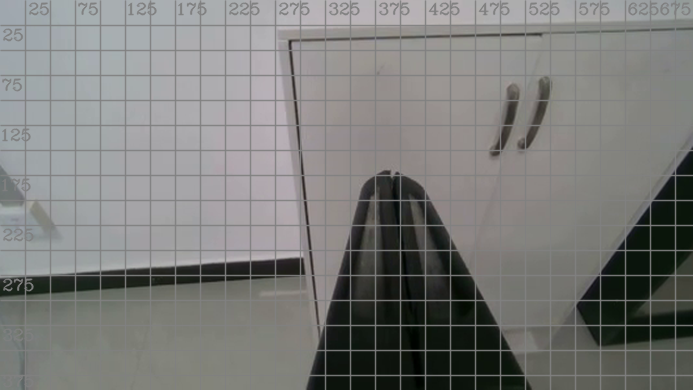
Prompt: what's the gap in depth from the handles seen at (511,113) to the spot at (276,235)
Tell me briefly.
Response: Around 55.0 centimeters, I think.

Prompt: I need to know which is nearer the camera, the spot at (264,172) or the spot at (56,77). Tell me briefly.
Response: Should be the spot at (56,77).

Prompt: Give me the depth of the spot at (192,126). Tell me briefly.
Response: Roughly 77.2 centimeters.

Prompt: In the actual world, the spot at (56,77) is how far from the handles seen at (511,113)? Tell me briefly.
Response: I'd say 68.4 centimeters.

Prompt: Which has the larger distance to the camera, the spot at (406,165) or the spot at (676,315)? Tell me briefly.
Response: I'd go with the spot at (676,315).

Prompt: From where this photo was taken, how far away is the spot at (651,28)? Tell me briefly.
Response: About 41.9 centimeters from the camera.

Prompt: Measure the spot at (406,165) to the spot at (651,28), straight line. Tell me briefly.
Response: roughly 27.9 centimeters

